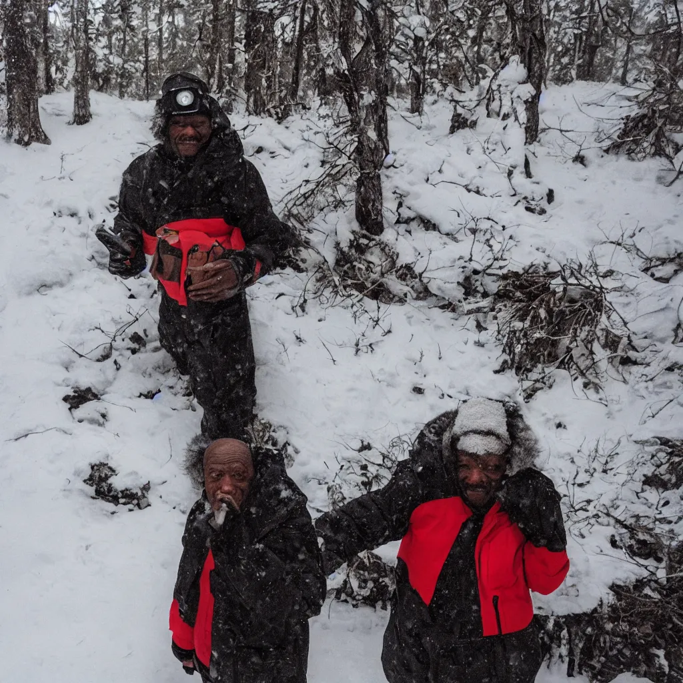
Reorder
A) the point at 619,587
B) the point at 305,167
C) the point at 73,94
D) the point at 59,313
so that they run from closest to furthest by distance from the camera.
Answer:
1. the point at 619,587
2. the point at 59,313
3. the point at 305,167
4. the point at 73,94

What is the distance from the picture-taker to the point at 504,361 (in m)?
4.73

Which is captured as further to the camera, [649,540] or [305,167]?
[305,167]

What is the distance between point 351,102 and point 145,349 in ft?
9.71

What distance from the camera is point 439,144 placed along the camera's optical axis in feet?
22.4

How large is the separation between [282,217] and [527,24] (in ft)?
11.9

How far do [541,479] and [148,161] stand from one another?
119 inches

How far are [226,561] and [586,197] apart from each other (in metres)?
5.47

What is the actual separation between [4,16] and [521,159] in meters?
6.02

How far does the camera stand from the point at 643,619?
3.06m

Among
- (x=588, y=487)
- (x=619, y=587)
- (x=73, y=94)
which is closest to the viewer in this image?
(x=619, y=587)

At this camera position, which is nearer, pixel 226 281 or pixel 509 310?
pixel 226 281

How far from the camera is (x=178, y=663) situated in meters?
2.92

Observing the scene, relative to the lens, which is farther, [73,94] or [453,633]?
[73,94]

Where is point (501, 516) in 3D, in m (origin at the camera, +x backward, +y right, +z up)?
(-2.43, 0.71, -0.78)

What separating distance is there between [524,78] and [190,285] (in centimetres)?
505

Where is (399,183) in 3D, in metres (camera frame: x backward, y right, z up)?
(-6.09, 0.64, 1.77)

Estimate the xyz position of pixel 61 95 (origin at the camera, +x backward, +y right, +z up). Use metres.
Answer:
(-8.38, -4.29, 3.77)

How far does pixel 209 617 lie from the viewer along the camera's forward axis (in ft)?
7.88

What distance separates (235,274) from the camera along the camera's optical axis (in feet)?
11.1

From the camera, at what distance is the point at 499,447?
2.40m

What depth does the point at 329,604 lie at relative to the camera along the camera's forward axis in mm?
3373

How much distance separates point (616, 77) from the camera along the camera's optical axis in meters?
19.3
